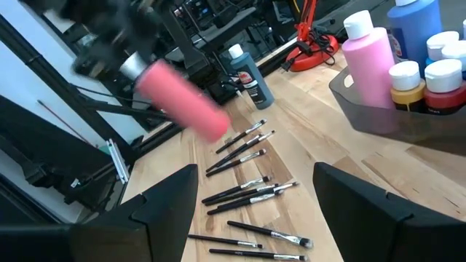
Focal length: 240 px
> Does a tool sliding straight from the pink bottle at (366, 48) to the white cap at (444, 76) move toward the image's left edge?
no
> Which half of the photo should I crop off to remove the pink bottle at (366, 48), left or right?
right
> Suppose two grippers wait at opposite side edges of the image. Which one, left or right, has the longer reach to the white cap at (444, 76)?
left
